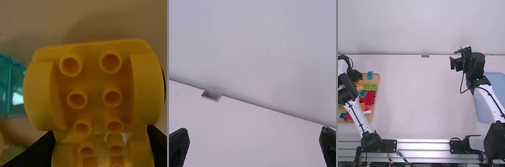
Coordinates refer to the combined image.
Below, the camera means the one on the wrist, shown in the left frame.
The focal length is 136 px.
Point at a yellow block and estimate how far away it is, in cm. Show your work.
Position in the image: (94, 78)
Opposite edges: (24, 103), (163, 103)
Span in pixels = 163 - 24 = 139 px
Actual span ≈ 5.5 cm
Distance = focal length × actual span / span in pixels = 136 × 5.5 / 139 = 5.4 cm
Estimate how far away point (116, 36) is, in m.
0.073
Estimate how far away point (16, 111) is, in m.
0.086
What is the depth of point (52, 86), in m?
0.055
